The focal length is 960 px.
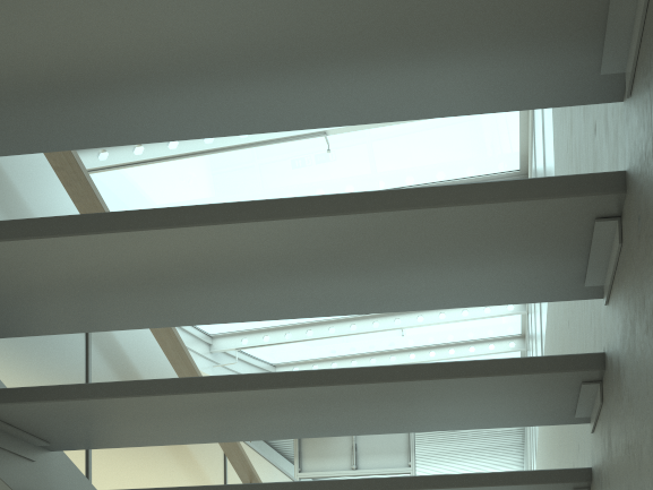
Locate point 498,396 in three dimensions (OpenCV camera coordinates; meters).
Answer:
(0.40, 0.34, 2.28)

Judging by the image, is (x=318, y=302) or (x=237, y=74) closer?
(x=237, y=74)

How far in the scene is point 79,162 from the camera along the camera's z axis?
118 inches

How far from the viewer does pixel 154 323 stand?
2301mm

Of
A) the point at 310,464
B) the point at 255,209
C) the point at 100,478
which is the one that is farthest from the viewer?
the point at 310,464

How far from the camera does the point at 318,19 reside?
161 cm

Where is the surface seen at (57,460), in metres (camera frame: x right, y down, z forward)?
(-0.78, 0.60, 2.81)

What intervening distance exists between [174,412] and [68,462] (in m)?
0.65

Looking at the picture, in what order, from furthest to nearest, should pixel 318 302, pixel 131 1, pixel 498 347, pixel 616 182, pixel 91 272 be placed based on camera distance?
pixel 498 347
pixel 318 302
pixel 91 272
pixel 616 182
pixel 131 1

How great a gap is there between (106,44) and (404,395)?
0.99 meters

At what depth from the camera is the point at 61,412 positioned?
2402mm

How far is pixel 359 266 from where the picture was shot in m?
2.01

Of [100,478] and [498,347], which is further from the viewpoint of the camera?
[498,347]

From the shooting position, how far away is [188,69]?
5.67 ft

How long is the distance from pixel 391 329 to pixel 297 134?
5142mm

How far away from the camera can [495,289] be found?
83.0 inches

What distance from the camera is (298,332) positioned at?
13502 mm

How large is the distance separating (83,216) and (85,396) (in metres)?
0.57

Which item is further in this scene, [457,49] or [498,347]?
[498,347]

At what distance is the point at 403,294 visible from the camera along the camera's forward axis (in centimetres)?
214

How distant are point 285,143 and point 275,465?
432 centimetres

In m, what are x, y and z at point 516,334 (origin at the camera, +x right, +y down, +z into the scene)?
(2.79, 1.22, 14.55)

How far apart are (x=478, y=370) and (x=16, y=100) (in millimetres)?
1015
